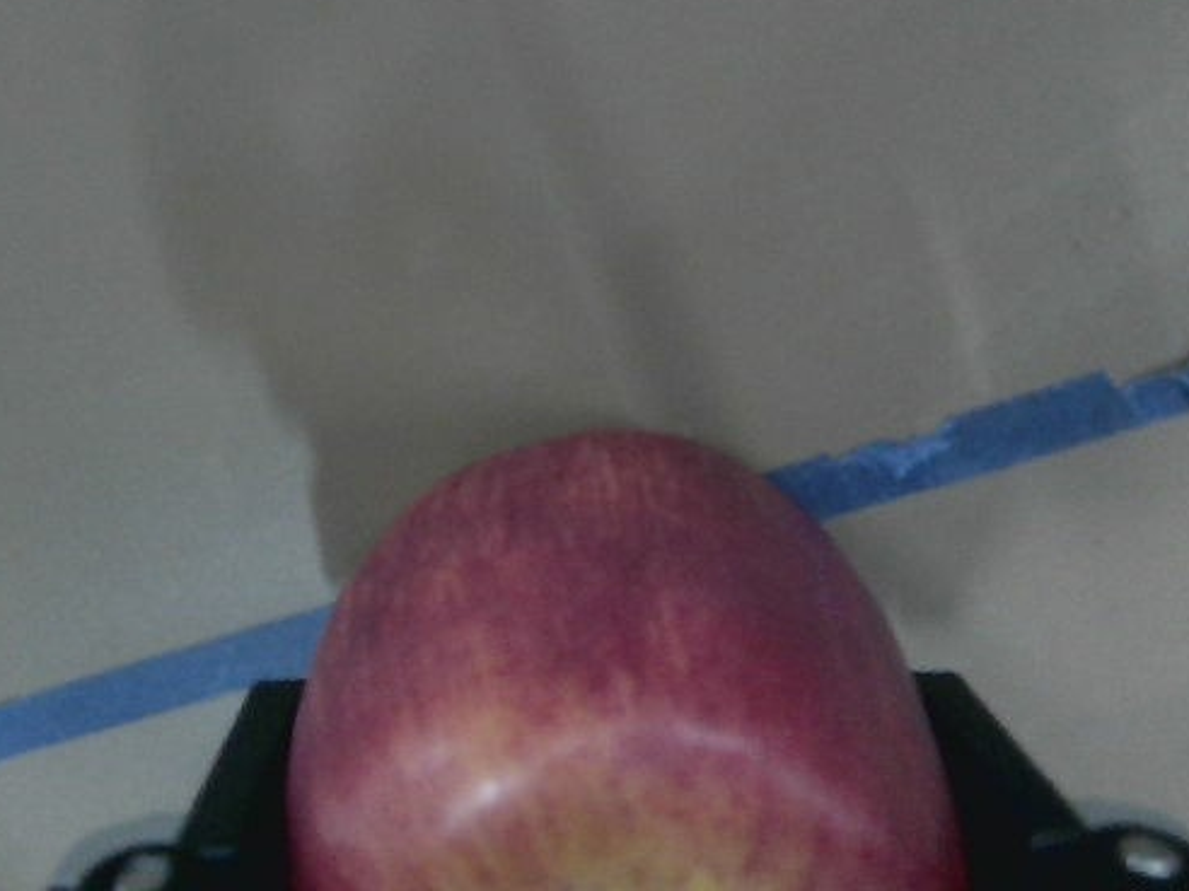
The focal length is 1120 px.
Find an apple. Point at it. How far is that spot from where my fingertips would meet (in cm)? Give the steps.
Where the fingertips would meet: at (597, 715), depth: about 16.0 cm
Apple: at (610, 672), depth: about 10.7 cm
Forward = object depth - fingertip depth = 10.7 - 16.0 = -5.3 cm
Right of the fingertips: about -0.3 cm
Down from the fingertips: about -2.3 cm
Straight-line distance = sqrt(forward^2 + right^2 + down^2) = sqrt((-5.3)^2 + (-0.3)^2 + (-2.3)^2) = 5.8 cm
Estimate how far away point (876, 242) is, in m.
0.139
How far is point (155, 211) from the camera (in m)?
0.143
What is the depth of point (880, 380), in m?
0.145
